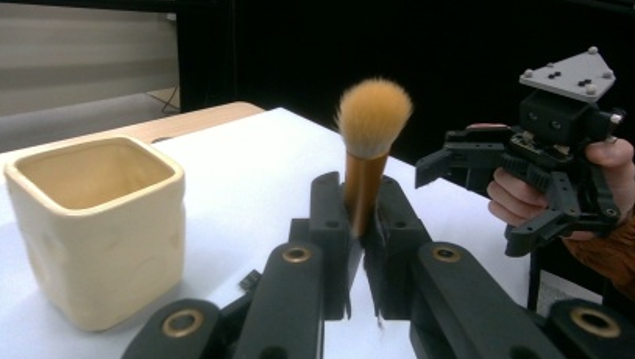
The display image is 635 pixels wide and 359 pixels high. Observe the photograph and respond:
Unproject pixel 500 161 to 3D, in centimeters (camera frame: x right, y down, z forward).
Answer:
(15.4, -1.5, 28.2)

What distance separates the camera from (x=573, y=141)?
24.7cm

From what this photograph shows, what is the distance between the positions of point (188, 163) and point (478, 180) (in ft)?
1.143

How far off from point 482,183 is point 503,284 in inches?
5.67

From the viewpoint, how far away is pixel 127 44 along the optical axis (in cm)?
148.4

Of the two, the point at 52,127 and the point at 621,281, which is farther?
the point at 52,127

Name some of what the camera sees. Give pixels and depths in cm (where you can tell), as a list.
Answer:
- makeup brush (362, 180): 7.8 cm
- orange bristles (373, 110)

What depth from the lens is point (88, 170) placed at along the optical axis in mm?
250

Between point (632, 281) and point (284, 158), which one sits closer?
point (632, 281)

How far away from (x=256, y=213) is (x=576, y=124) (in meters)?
0.306

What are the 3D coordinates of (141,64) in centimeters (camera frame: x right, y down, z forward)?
(-83.0, -54.0, 158.1)

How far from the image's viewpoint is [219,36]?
1.362 metres

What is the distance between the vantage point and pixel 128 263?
0.719 feet

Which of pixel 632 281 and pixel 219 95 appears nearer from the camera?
pixel 632 281

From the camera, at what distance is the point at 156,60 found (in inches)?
64.52

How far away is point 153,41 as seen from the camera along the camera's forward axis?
1.585m

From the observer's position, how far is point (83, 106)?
167.9 cm

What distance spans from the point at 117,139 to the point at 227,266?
0.467 feet
